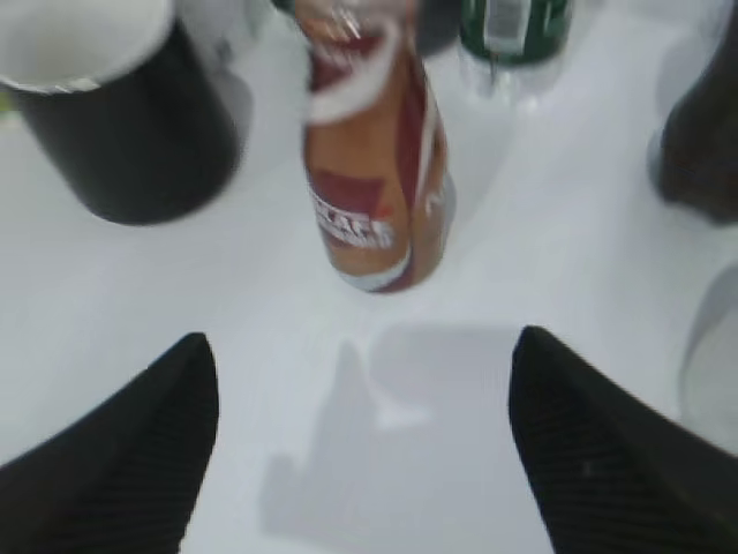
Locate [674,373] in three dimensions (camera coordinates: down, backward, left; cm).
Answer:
(3.7, -17.7, -9.4)

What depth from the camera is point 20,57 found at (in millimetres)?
174

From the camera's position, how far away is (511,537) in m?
0.161

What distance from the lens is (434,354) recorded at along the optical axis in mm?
188

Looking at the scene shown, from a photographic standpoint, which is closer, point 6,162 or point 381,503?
point 381,503

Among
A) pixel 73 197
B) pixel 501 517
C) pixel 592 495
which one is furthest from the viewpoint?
pixel 73 197

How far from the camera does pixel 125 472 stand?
0.079 metres

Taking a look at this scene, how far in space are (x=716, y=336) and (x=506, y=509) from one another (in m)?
0.086

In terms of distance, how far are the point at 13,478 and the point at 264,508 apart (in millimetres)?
112

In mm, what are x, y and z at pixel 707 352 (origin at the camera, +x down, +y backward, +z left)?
(30, -179, -105)

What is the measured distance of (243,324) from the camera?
0.649 ft

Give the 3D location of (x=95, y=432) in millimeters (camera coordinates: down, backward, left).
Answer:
(25, -81, 39)

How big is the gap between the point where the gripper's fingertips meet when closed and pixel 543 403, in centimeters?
3.7

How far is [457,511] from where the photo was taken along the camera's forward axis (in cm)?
16.5

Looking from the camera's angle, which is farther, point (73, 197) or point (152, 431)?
point (73, 197)

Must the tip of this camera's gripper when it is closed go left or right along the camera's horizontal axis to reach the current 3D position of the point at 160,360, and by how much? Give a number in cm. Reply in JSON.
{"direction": "left", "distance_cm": 3.7}

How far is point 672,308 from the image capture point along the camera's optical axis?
187 millimetres

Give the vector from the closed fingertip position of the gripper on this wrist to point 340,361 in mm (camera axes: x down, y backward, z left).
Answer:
(10, -67, 9)

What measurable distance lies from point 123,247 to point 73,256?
0.78 inches

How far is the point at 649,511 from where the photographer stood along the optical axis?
0.068 m

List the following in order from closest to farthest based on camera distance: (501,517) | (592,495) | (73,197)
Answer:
(592,495), (501,517), (73,197)

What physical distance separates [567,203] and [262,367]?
0.412 feet

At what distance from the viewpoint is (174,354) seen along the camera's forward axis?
10.5 cm

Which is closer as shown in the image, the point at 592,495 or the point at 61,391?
the point at 592,495

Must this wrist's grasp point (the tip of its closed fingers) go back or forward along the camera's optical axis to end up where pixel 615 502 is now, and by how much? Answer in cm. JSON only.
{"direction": "back", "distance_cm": 4.4}

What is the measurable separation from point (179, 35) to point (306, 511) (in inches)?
6.49
